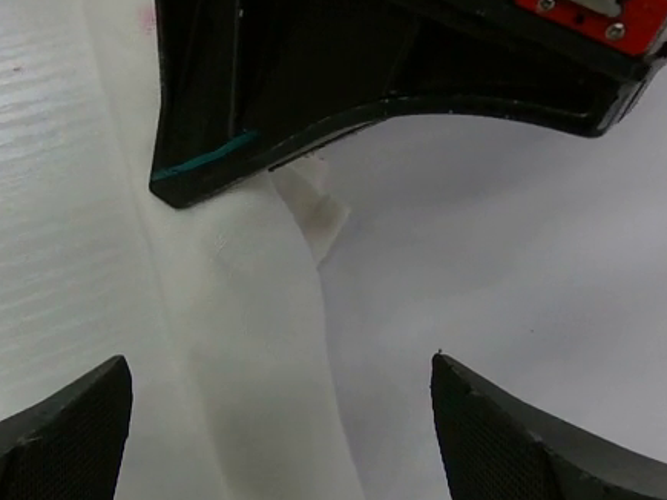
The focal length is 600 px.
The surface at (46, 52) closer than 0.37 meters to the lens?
Yep
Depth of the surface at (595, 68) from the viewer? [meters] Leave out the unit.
0.089
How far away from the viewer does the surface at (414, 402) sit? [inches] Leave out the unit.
8.8
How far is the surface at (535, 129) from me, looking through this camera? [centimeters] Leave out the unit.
25.3
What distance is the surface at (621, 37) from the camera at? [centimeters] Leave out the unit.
8.6
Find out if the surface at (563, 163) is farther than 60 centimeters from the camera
Nope
